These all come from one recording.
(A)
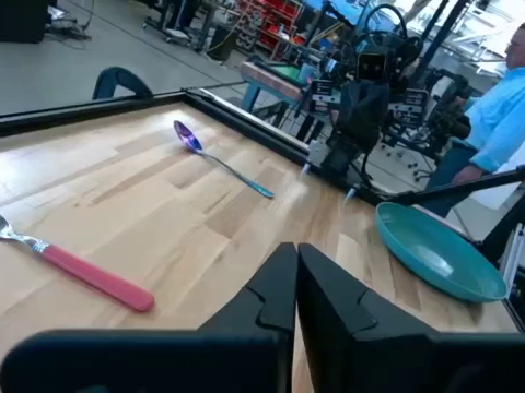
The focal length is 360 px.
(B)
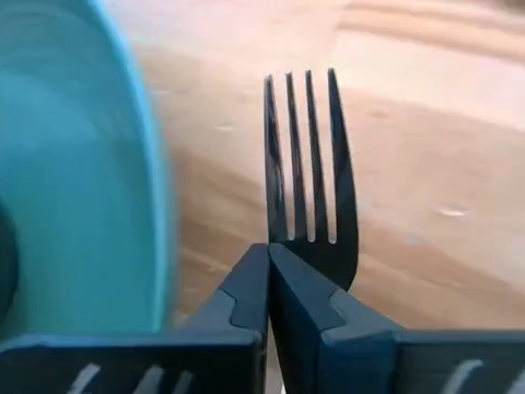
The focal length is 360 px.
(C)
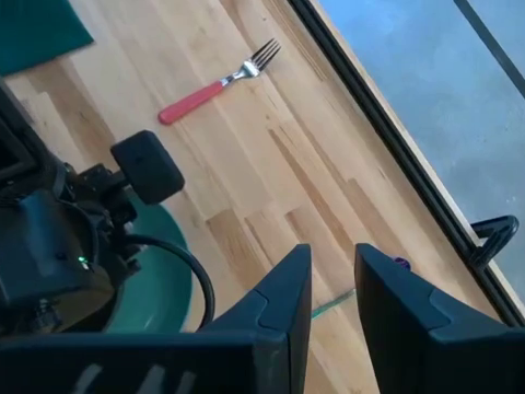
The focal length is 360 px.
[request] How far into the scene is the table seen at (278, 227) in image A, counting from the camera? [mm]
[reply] 488 mm
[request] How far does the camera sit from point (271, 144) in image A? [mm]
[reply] 761 mm
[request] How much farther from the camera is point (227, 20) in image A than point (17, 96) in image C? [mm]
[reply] 3843 mm
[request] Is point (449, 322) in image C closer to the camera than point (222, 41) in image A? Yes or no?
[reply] Yes
